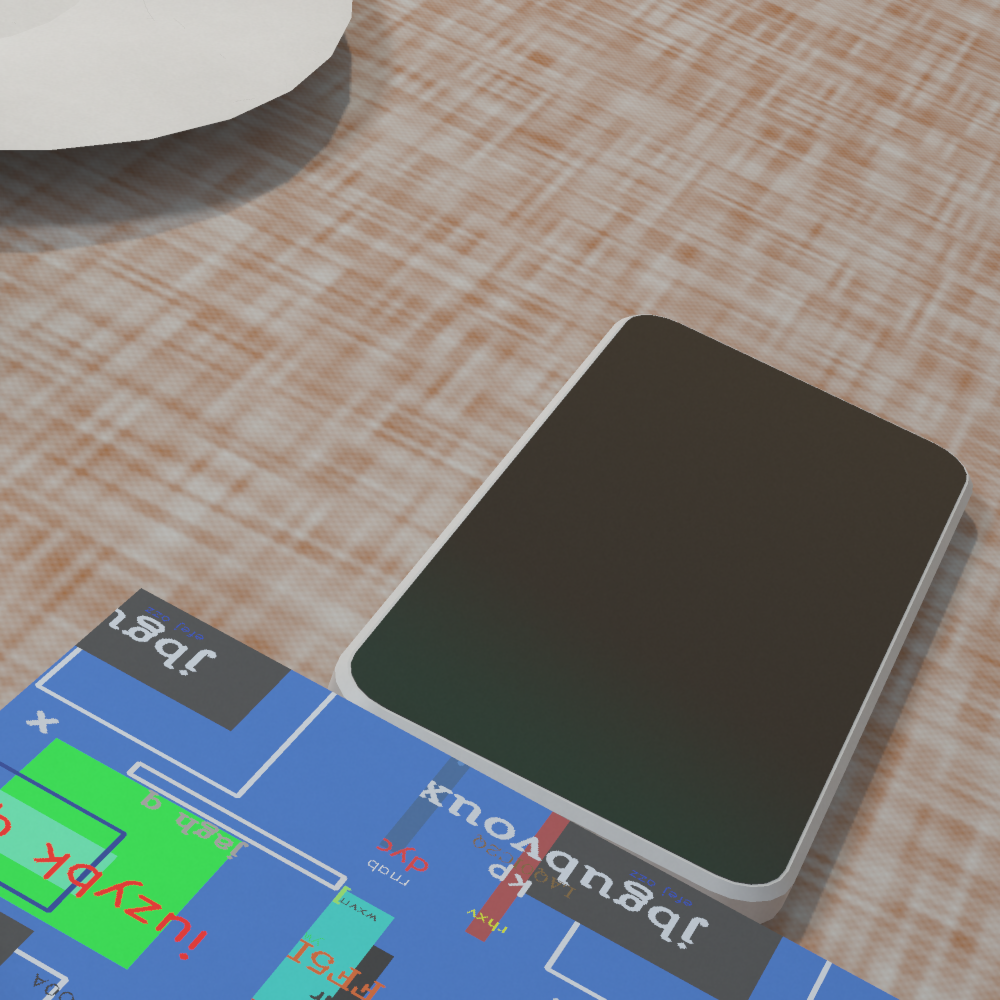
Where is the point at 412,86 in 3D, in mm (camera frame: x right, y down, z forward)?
(-19, -92, 589)

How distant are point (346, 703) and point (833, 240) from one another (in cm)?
27.4

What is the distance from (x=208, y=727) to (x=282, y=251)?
19.0cm

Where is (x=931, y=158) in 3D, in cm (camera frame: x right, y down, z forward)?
(10.5, -8.3, 64.8)

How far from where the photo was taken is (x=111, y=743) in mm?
327

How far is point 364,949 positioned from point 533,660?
106 mm

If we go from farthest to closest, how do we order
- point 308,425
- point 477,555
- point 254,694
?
1. point 308,425
2. point 477,555
3. point 254,694

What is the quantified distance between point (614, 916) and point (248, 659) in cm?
6.0

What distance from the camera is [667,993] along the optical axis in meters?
0.32

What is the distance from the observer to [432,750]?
0.35 meters

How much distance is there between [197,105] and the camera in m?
0.52

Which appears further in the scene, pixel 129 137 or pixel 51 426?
pixel 129 137

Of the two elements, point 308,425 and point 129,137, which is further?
point 129,137

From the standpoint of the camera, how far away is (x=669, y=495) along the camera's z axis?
0.46 meters

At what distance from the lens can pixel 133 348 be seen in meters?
0.47

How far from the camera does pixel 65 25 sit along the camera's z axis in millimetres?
548

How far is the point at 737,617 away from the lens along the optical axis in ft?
1.44

